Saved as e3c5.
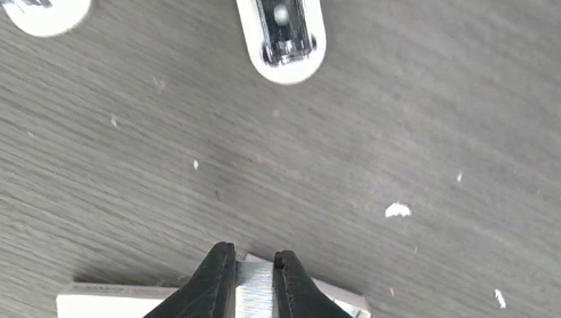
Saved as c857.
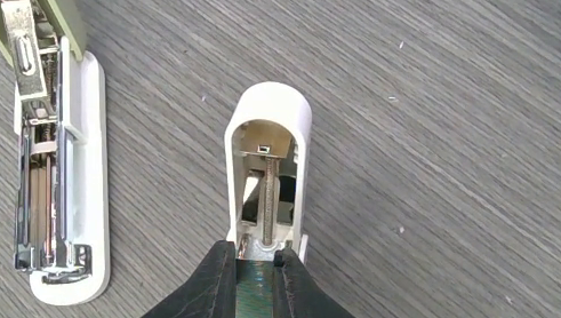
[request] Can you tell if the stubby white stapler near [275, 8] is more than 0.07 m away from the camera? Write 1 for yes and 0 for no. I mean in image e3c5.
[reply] 1
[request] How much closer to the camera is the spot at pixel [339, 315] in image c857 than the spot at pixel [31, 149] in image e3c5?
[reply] 0.097 m.
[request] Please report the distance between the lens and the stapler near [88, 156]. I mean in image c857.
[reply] 0.193 m.
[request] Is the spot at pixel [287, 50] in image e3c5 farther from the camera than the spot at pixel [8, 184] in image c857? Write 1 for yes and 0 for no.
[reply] 0
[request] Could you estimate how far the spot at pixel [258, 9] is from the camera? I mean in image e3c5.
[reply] 0.168 m.
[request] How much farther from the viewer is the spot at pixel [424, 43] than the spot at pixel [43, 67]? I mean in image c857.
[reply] 0.035 m.
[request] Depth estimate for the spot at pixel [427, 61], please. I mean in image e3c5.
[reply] 0.187 m.
